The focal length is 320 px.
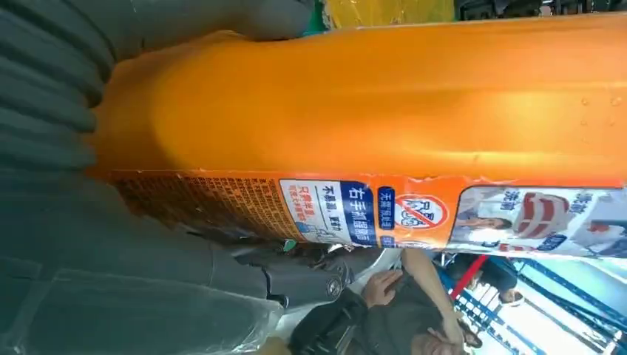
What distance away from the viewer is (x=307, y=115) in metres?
0.082

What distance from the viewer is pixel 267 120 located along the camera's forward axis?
8.5cm

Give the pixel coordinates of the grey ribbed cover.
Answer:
[52,97]
